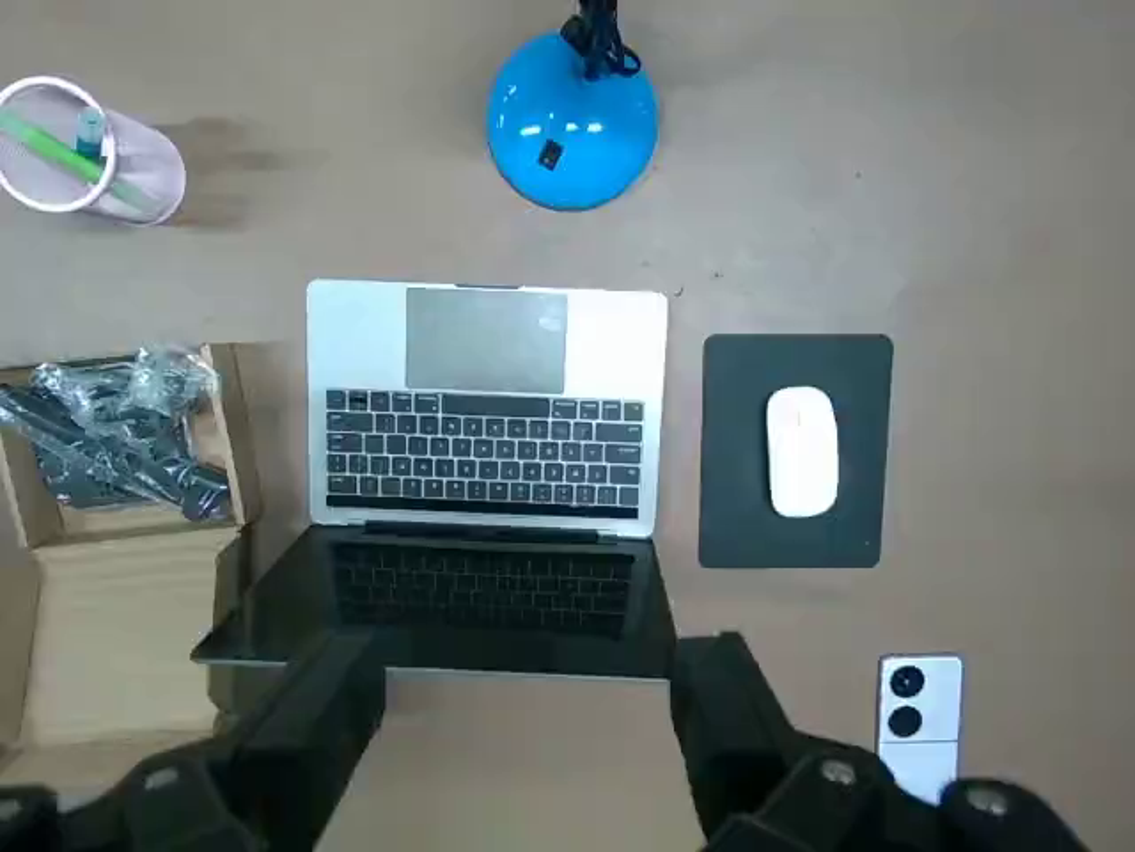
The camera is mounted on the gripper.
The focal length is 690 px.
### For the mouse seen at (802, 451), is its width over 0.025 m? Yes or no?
Yes.

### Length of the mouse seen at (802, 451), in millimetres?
Approximately 112 mm.

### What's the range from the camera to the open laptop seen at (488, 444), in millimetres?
Approximately 596 mm.

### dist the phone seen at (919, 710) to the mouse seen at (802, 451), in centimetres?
Approximately 28.1 cm.

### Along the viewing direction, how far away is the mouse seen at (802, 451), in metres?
Approximately 0.577 m.

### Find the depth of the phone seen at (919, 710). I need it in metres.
Approximately 0.633 m.

